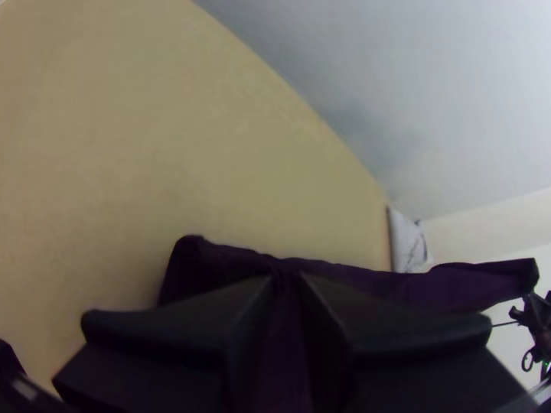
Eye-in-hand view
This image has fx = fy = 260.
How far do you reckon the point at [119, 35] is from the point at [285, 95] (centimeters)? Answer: roughly 31.9 centimeters
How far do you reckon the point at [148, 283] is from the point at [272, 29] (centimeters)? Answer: roughly 54.4 centimeters
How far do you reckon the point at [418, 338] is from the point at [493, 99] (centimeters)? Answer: roughly 81.2 centimeters
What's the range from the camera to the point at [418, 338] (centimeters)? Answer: roughly 4.0 centimeters
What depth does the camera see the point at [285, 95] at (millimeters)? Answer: roughly 471 millimeters
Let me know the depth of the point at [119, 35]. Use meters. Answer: roughly 0.232 meters
